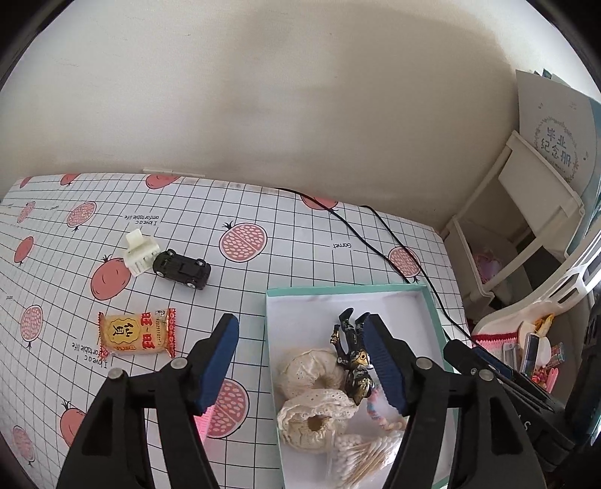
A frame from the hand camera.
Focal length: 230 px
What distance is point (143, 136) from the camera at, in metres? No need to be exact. 0.35 metres or so.
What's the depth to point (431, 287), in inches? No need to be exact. Close to 13 inches.
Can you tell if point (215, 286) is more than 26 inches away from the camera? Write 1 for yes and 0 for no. 0
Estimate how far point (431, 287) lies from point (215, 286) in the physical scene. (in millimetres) Close to 332 millimetres.
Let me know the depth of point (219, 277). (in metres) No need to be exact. It's about 0.28 metres away.
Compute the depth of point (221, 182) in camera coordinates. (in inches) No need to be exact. Roughly 15 inches from the viewpoint.
